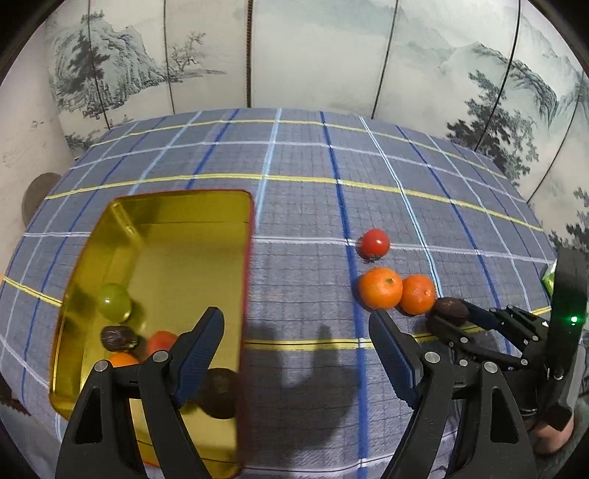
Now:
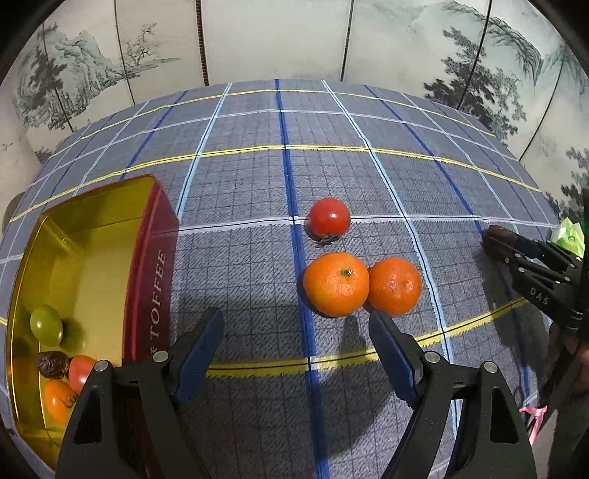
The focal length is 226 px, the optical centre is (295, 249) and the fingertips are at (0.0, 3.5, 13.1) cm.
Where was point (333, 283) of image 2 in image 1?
[381, 286]
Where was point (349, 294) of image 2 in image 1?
[391, 295]
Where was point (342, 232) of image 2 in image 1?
[383, 254]
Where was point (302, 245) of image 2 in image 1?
[354, 260]
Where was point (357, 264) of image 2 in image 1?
[396, 276]
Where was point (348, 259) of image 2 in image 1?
[391, 272]
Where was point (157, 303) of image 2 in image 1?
[248, 294]
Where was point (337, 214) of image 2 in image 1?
[381, 241]
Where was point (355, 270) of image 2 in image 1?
[395, 279]
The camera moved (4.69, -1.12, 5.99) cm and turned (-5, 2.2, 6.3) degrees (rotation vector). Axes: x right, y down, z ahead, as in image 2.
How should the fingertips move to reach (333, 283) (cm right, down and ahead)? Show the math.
Match in image 1: (381, 286)
Lens distortion: too large to triangulate
Estimated depth: about 12.2 cm
Right of the camera = (x - centre x) * depth / focal length = (333 - 295) * 12.2 / 226 = 2.1 cm
Down from the camera = (y - centre y) * depth / focal length = (283 - 249) * 12.2 / 226 = 1.8 cm
From the fingertips = (right, down, depth) - fingertips = (2.1, 1.8, 12.2) - (0.0, 3.5, 13.1) = (2.1, -1.7, -0.9) cm
Between the fingers? no
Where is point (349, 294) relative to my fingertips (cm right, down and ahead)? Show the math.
Match in image 1: (391, 295)
Lens distortion: too large to triangulate
Estimated depth: about 12.1 cm
Right of the camera = (x - centre x) * depth / focal length = (349 - 295) * 12.1 / 226 = 2.9 cm
Down from the camera = (y - centre y) * depth / focal length = (294 - 249) * 12.1 / 226 = 2.4 cm
From the fingertips = (right, down, depth) - fingertips = (2.9, 2.4, 12.1) - (0.0, 3.5, 13.1) = (2.9, -1.1, -1.0) cm
Between the fingers? maybe
